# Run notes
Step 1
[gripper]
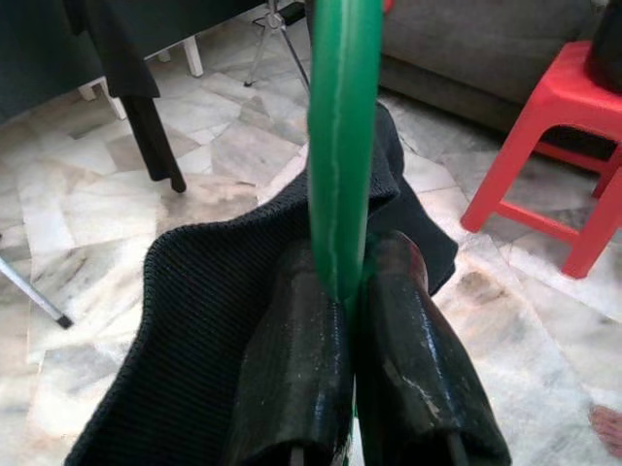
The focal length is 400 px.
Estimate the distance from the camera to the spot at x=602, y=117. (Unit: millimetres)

783 millimetres.

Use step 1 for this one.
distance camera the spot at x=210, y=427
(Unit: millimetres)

83 millimetres.

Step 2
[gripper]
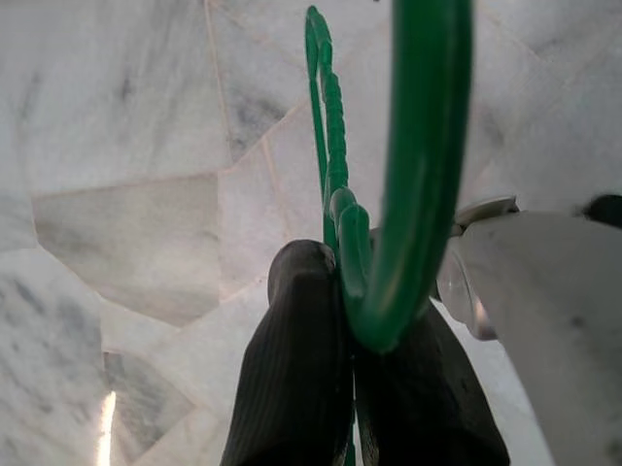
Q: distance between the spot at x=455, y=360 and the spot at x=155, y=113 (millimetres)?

663 millimetres.

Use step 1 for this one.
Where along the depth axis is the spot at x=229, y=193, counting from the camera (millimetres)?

1148 millimetres.

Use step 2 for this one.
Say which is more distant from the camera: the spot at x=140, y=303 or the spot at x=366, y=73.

The spot at x=140, y=303.

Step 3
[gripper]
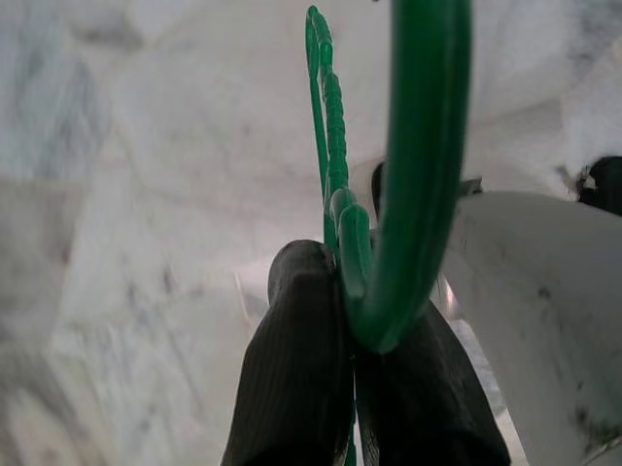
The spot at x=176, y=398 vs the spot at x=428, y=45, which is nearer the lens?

The spot at x=428, y=45.

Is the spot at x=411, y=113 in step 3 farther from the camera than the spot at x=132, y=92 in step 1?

No.

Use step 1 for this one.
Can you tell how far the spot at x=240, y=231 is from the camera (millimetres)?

90 millimetres.

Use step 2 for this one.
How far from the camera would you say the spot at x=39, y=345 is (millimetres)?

769 millimetres.

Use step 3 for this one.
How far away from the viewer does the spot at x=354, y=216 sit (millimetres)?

86 millimetres.

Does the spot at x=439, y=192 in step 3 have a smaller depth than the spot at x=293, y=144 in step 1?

Yes.

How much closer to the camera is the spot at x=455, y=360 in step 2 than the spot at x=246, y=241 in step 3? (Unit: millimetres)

583 millimetres.

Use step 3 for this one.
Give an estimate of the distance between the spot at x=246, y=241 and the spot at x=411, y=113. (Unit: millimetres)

584 millimetres.

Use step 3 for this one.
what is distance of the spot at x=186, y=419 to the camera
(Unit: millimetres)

753 millimetres.

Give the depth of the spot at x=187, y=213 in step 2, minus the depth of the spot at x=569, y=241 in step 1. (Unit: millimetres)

-265 millimetres.

